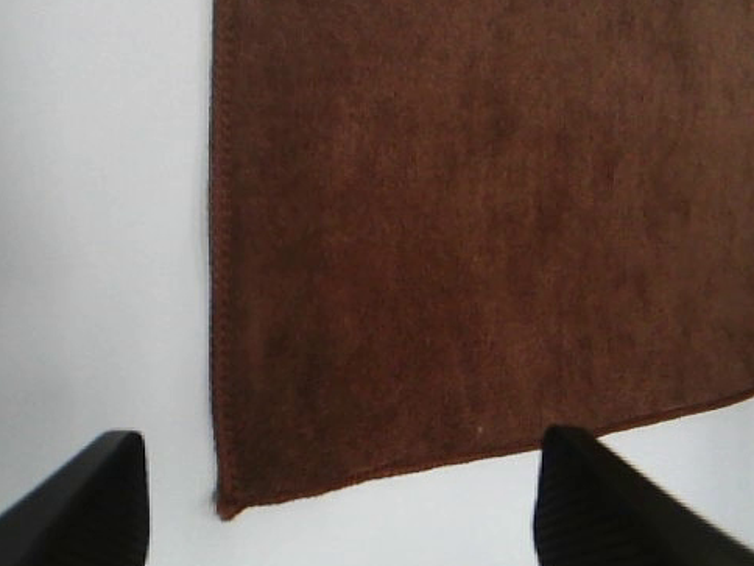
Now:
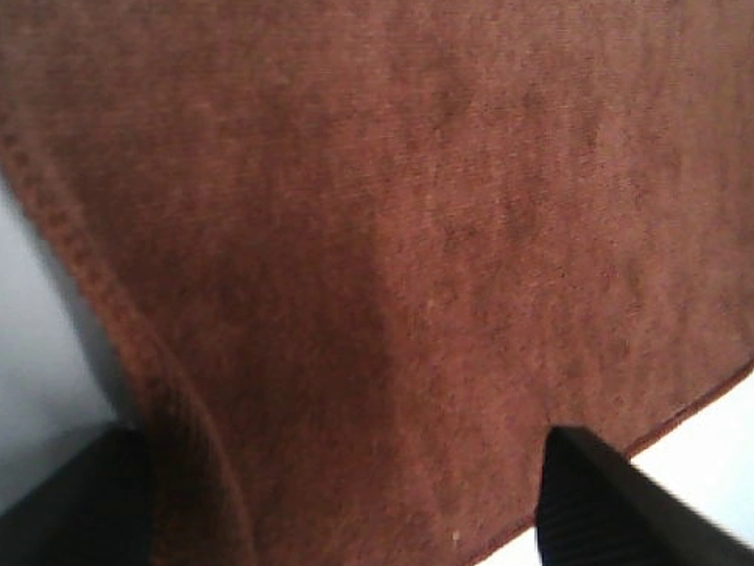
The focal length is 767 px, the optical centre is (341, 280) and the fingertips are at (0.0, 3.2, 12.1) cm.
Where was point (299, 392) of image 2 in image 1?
[381, 289]
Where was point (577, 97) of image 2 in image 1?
[599, 144]
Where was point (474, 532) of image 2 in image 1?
[494, 433]
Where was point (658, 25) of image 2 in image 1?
[673, 104]
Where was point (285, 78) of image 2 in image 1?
[392, 94]
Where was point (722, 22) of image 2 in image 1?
[733, 111]
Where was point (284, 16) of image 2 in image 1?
[394, 58]
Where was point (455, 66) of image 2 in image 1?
[506, 105]
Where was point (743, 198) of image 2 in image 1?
[751, 252]
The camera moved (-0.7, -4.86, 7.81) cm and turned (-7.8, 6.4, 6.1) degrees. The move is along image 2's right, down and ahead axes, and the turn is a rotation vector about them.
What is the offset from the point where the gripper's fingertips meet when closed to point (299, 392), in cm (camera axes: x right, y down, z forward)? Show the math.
Same point in image 1: (381, 289)
Lens distortion: small
Corrected for the turn = (381, 289) rotated by (7.8, -6.4, -6.1) degrees = (290, 184)
Shift in y = 184 - 392 = -208 px
Pixels from centre = 184 - 280 = -96 px
Depth = (focal length * move down - pixels from centre * move ahead) / shift = (767 * (-4.86) - (-96) * 7.81) / (-208) = (-3727.62 - (-749.76)) / (-208) = -2977.86 / (-208) = 14.3 cm
Right of the camera = (x - centre x) * depth / focal length = (299 - 341) * 14.3 / 767 = -0.8 cm
Down from the camera = (y - centre y) * depth / focal length = (392 - 280) * 14.3 / 767 = 2.1 cm
From the fingertips = (right, down, depth) - fingertips = (-0.8, 2.1, 14.3) - (0.0, 3.2, 12.1) = (-0.8, -1.1, 2.2) cm
Between the fingers? no
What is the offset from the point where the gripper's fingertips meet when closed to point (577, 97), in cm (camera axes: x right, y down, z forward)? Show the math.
Same point in image 1: (599, 144)
Lens distortion: small
Corrected for the turn = (599, 144) rotated by (7.8, -6.4, -6.1) degrees = (493, 16)
Shift in x = 493 - 577 = -84 px
Pixels from centre = 493 - 341 = 152 px
Depth = (focal length * move right - pixels from centre * move ahead) / shift = (767 * (-0.7) - 152 * 7.81) / (-84) = (-536.9 - 1187.12) / (-84) = -1724.02 / (-84) = 20.5 cm
Right of the camera = (x - centre x) * depth / focal length = (577 - 341) * 20.5 / 767 = 6.3 cm
Down from the camera = (y - centre y) * depth / focal length = (97 - 280) * 20.5 / 767 = -4.9 cm
From the fingertips = (right, down, depth) - fingertips = (6.3, -4.9, 20.5) - (0.0, 3.2, 12.1) = (6.3, -8.1, 8.4) cm
Between the fingers? no
